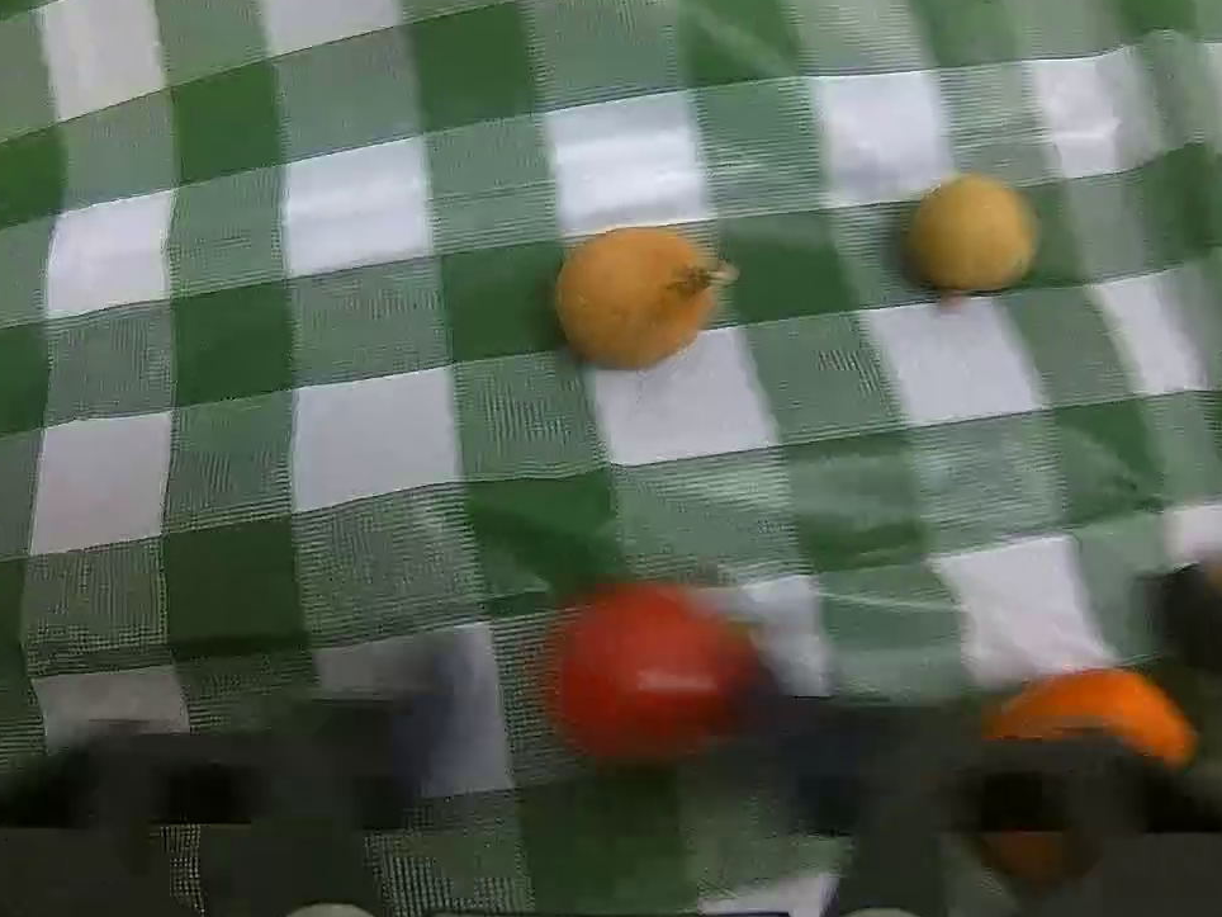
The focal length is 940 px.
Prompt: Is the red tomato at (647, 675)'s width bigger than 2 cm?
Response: Yes

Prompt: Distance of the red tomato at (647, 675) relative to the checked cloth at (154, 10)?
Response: 18.9 cm

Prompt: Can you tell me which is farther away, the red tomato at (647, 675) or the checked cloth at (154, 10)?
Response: The checked cloth

